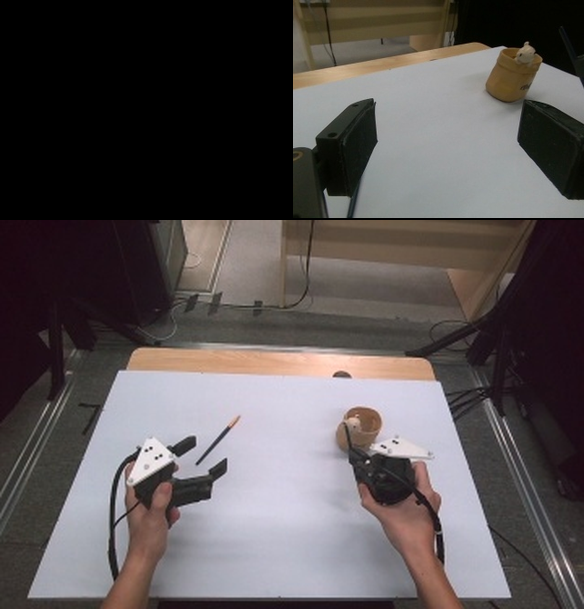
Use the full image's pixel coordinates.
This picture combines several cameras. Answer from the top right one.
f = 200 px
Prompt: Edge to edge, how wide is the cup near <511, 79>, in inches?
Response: The cup near <511, 79>: about 2.8in.

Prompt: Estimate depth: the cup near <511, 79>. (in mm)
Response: About 336mm from the camera.

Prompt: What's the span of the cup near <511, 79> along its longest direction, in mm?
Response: around 104mm

